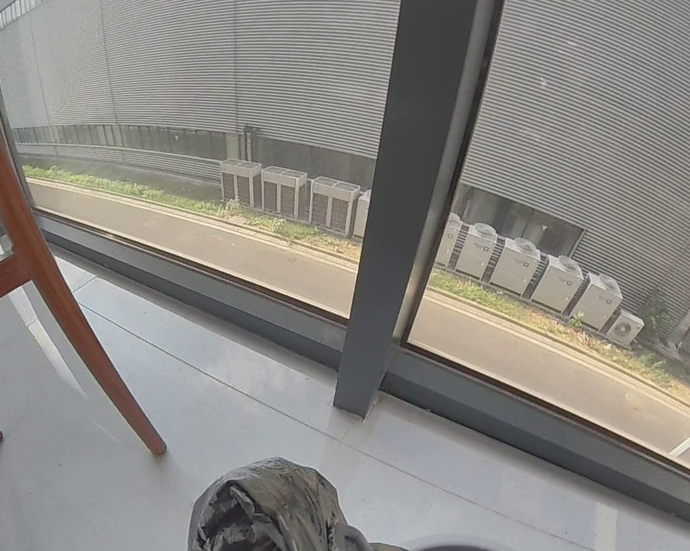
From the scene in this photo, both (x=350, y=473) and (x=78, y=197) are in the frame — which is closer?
(x=350, y=473)

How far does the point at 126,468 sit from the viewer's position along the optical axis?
0.421 metres

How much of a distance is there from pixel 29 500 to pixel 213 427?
346mm

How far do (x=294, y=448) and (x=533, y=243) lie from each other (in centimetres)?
49.5

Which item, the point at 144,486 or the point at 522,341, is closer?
the point at 144,486

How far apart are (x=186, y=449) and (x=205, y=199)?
51.1cm

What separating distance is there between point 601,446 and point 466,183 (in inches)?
21.01

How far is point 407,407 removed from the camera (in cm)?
60.4

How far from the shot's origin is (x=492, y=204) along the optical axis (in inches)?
19.56

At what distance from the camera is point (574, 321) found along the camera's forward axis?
0.518 m

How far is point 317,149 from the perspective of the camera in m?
0.572

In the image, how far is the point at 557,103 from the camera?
1.320ft

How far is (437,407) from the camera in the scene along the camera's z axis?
589mm

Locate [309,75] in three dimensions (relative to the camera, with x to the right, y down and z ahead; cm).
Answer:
(-4.9, -31.6, 51.8)

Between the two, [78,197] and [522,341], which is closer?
[522,341]

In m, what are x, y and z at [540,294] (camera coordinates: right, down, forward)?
(0.316, 0.019, 0.525)

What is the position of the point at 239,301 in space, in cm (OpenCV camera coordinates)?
(-22.3, 5.0, 70.9)

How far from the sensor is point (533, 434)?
0.523 m

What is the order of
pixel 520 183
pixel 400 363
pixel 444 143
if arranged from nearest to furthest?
pixel 444 143, pixel 520 183, pixel 400 363

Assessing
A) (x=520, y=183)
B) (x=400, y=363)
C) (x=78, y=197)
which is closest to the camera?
(x=520, y=183)

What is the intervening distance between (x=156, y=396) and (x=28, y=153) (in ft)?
3.530

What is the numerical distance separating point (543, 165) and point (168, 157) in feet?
2.329

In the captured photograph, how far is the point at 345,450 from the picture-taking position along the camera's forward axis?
0.517 m
